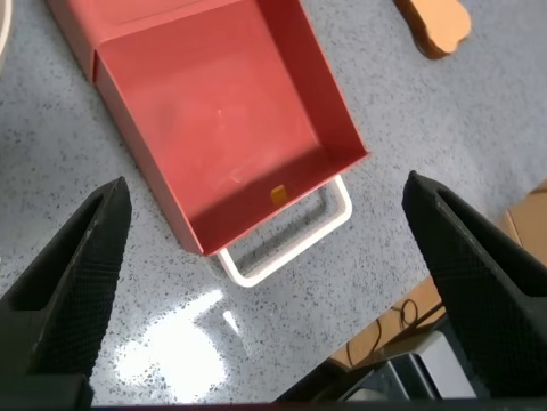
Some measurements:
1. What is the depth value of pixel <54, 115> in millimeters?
roughly 291 mm
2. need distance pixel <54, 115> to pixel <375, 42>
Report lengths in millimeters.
roughly 383 mm
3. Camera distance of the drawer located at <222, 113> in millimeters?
roughly 363 mm
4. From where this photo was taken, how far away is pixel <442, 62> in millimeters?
roughly 532 mm
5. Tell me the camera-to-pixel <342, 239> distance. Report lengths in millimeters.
roughly 422 mm
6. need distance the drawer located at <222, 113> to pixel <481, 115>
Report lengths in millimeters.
roughly 405 mm
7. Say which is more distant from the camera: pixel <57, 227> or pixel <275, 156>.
pixel <275, 156>
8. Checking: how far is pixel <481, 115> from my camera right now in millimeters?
roughly 562 mm
